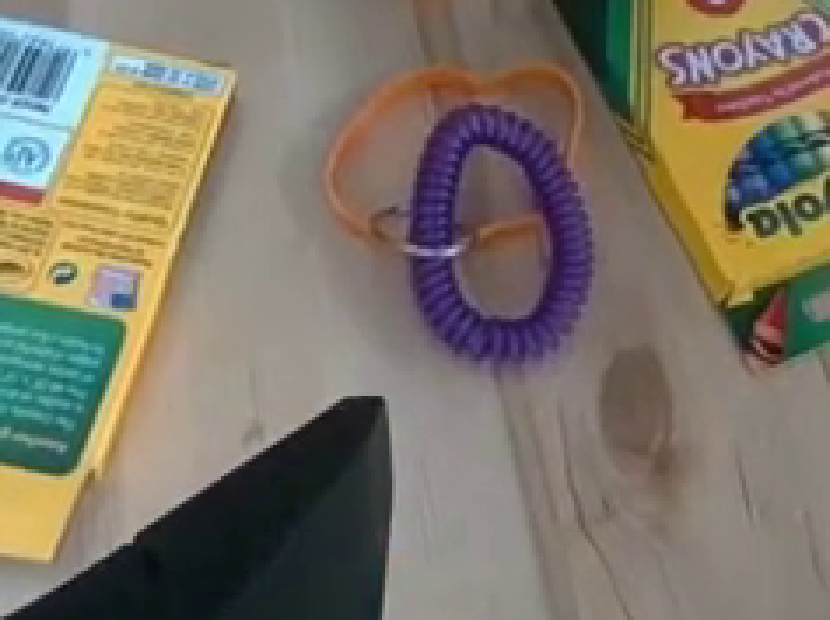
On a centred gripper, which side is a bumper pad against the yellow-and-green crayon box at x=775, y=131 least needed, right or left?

left

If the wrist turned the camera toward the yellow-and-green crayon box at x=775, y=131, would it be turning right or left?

right

